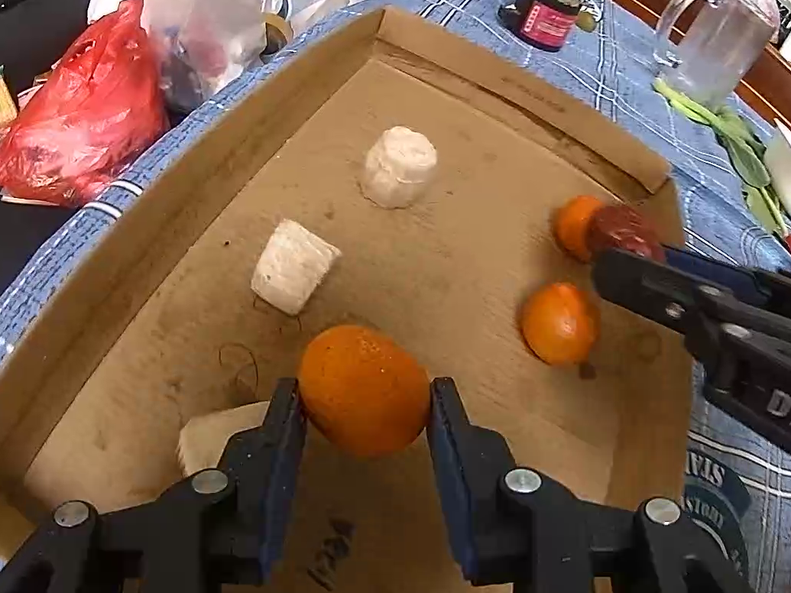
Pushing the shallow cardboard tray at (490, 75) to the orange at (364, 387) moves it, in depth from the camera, closer
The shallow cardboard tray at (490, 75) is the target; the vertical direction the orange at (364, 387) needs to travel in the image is up.
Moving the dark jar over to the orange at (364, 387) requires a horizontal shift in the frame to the left.
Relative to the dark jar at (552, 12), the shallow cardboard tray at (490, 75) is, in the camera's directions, 9 centimeters left, 11 centimeters down and 9 centimeters back.
